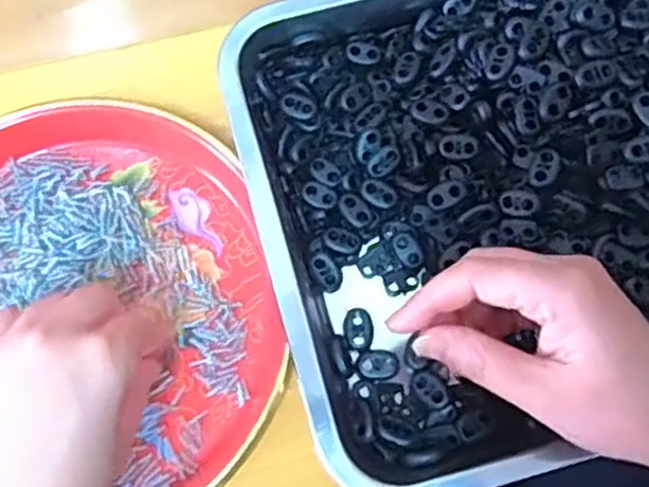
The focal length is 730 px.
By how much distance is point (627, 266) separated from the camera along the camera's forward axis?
0.35 m

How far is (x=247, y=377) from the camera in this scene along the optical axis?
0.38 m

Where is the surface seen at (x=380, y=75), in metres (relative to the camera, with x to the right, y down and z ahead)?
(0.032, -0.097, 0.412)

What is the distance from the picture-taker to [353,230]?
389mm

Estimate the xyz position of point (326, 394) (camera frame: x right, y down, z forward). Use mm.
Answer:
(1, 69, 343)

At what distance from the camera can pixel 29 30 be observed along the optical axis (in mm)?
451

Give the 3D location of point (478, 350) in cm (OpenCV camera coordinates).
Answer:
(6.2, 4.3, 29.9)

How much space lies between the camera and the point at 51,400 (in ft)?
0.91

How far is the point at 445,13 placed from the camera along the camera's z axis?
41.5 cm

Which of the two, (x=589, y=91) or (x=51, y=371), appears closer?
(x=51, y=371)

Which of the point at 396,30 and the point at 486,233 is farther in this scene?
the point at 396,30

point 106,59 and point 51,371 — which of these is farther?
point 106,59

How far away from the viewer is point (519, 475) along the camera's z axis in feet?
1.11

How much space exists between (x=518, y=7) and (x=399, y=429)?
0.774ft

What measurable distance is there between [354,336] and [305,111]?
0.13 meters

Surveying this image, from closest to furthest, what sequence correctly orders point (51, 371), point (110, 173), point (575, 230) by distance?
point (51, 371) < point (575, 230) < point (110, 173)

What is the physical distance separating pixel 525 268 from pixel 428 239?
100 millimetres

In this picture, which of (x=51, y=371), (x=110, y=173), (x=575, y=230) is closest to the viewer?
(x=51, y=371)

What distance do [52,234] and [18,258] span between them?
22 millimetres

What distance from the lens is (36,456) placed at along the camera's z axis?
269 millimetres

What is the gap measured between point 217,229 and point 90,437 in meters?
0.15

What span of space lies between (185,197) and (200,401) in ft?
0.36

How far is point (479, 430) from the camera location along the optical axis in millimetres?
365
